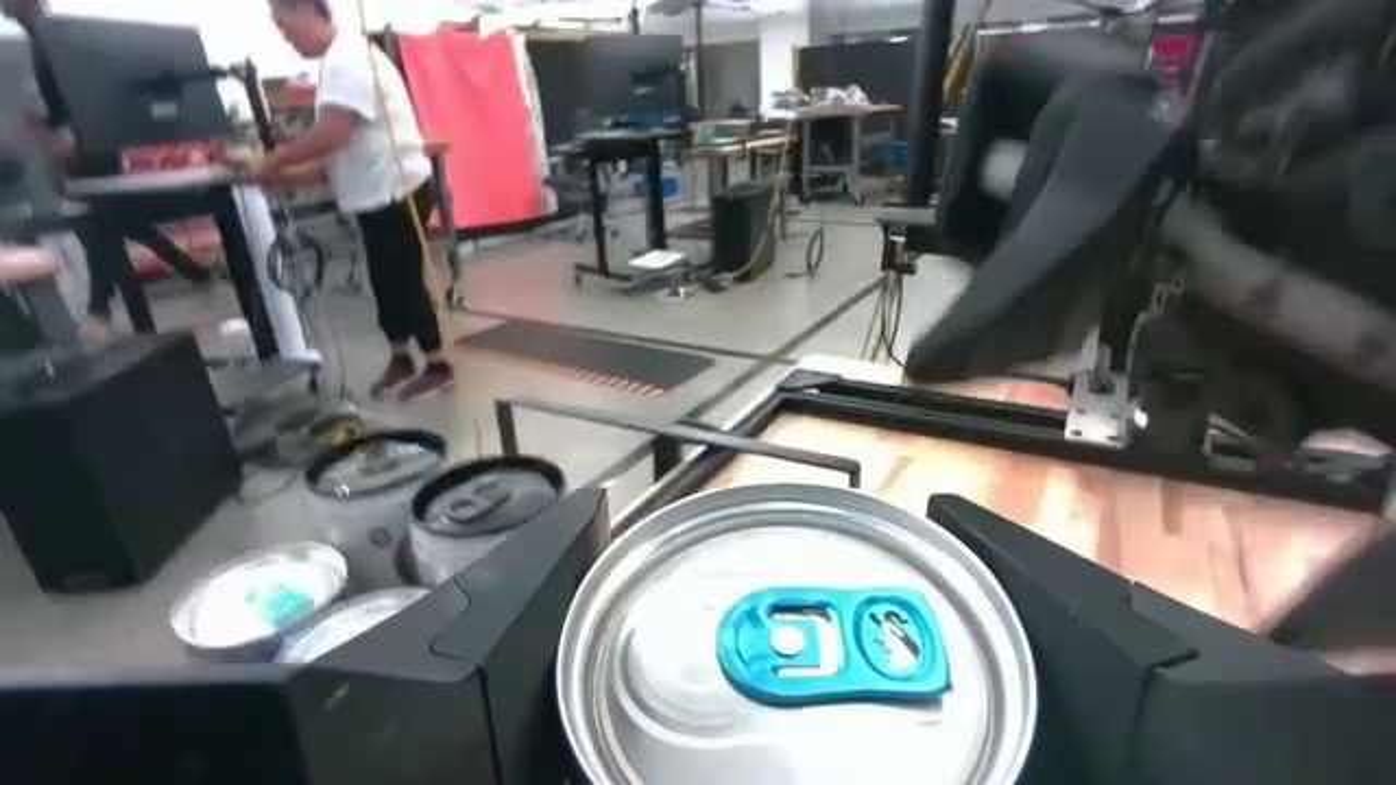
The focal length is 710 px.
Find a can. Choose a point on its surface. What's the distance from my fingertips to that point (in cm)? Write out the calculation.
Where the fingertips would meet: pixel (770, 523), depth ≈ 11.0 cm
Can: pixel (269, 592), depth ≈ 23.7 cm
Ahead = object depth - fingertip depth = 23.7 - 11.0 = 12.7 cm
Right of the fingertips ≈ -15.7 cm
Down from the fingertips ≈ 4.6 cm
Distance = √(ahead² + right² + down²) = √(12.7² + (-15.7)² + 4.6²) = 20.7 cm
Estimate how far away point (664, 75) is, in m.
4.20
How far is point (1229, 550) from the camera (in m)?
0.52
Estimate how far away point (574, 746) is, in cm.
7.0
